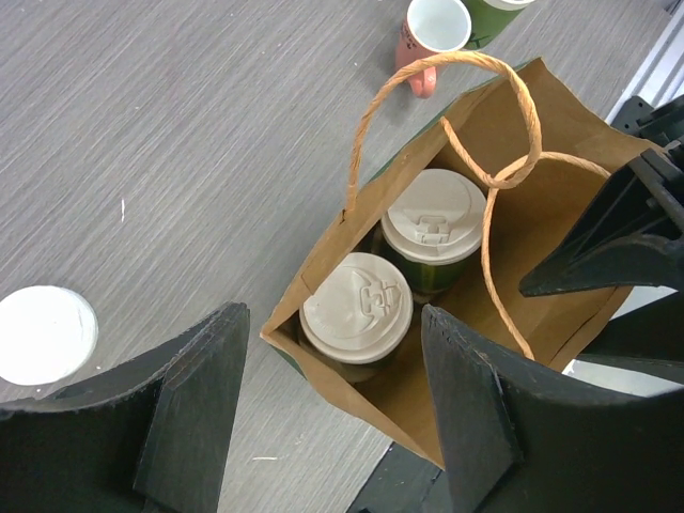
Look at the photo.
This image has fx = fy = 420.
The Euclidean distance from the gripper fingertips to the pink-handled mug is 39.4 centimetres.
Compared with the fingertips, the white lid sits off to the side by 26.6 centimetres left.
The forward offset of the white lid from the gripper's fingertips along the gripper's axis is 10.8 centimetres.
